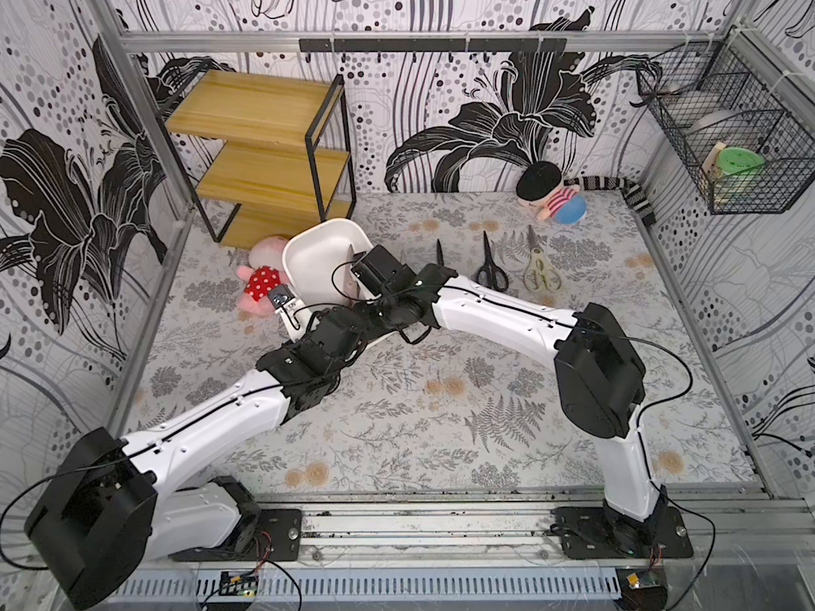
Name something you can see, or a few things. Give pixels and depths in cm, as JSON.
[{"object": "beige handled scissors", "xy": [537, 274], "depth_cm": 106.7}, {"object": "wooden three tier shelf", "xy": [257, 158], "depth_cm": 106.8}]
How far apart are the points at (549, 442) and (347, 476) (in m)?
0.360
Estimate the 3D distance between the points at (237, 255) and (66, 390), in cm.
42.1
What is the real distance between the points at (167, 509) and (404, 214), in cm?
81.4
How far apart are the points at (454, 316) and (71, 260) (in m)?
0.681
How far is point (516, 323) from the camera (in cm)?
56.0
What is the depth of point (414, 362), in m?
0.945
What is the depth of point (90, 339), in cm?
88.9
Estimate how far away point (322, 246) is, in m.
0.950
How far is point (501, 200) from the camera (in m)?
1.238
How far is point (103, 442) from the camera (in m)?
0.440
